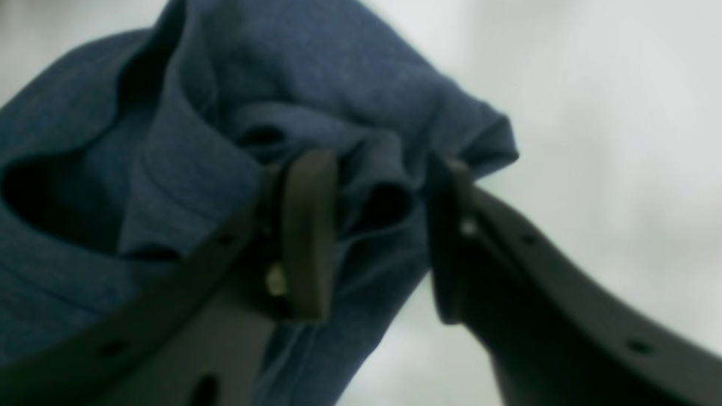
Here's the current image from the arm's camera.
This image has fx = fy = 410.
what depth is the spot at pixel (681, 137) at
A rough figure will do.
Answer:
0.15 meters
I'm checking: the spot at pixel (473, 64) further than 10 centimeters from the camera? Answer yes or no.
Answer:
Yes
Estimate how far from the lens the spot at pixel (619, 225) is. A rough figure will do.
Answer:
0.15 meters
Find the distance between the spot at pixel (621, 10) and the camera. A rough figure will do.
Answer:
0.16 meters
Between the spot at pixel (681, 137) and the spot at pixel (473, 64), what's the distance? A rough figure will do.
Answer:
0.09 meters
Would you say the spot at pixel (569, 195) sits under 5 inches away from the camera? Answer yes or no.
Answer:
No
